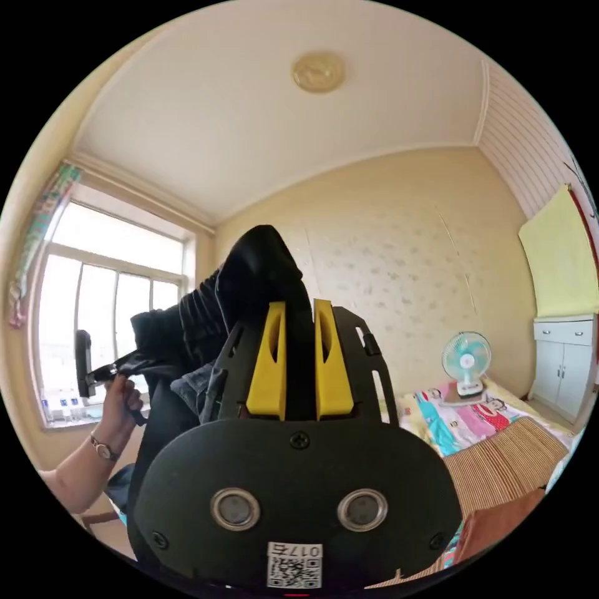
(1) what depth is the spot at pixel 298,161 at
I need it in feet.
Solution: Approximately 5 feet.
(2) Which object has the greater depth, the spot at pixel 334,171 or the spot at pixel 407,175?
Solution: The spot at pixel 334,171.
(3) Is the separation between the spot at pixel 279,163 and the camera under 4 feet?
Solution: No.
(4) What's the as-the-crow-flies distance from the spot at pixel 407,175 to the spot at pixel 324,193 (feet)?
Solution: Approximately 3 feet.
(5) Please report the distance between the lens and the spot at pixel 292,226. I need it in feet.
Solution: Approximately 6 feet.
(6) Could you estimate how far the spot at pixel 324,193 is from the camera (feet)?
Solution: Approximately 5 feet.
